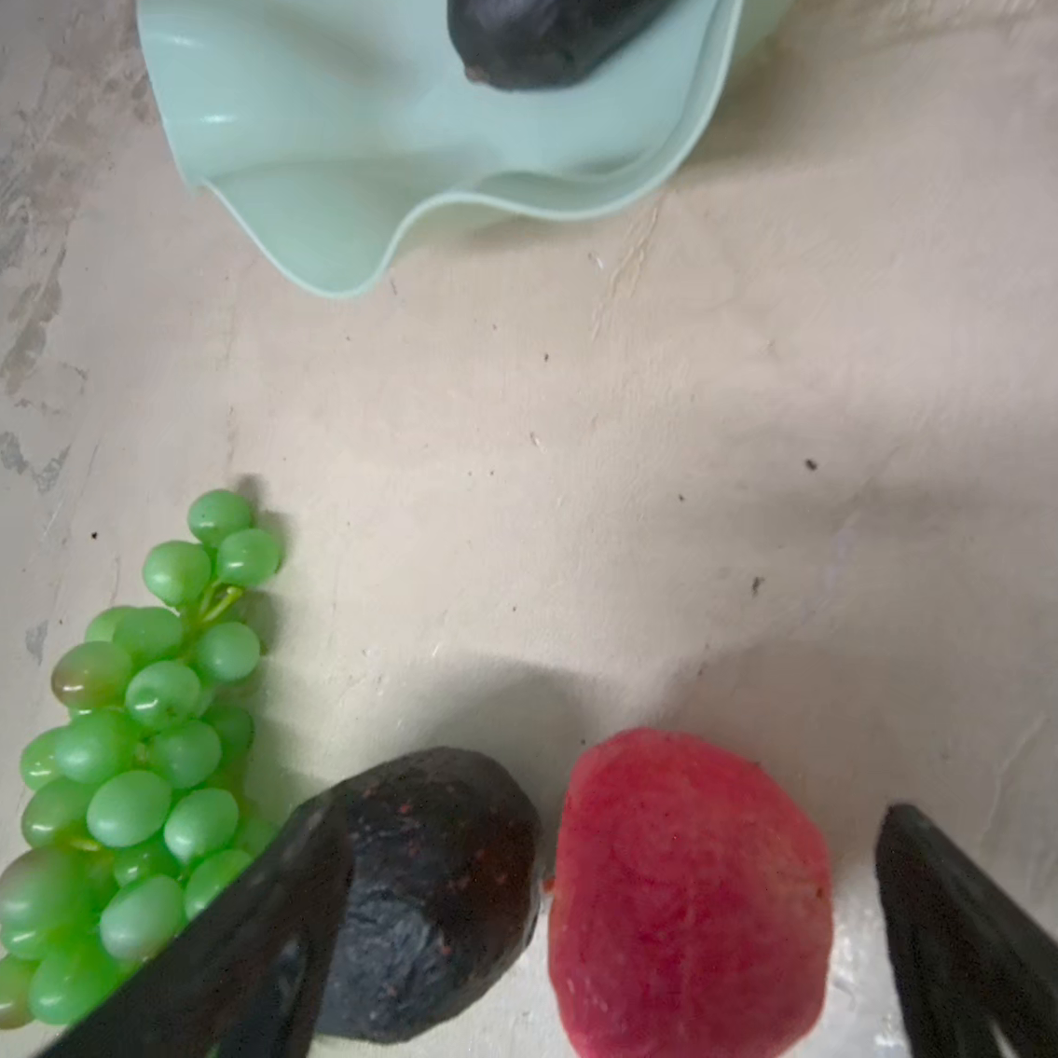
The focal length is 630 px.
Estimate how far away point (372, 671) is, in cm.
20.2
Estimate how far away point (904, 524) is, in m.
0.147
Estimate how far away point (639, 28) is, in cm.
18.4
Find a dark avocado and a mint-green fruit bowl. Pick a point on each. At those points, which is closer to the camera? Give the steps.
Dark avocado: pixel (559, 7), depth ≈ 16.2 cm
Mint-green fruit bowl: pixel (308, 133), depth ≈ 19.9 cm
Depths: 16.2 < 19.9
Answer: dark avocado
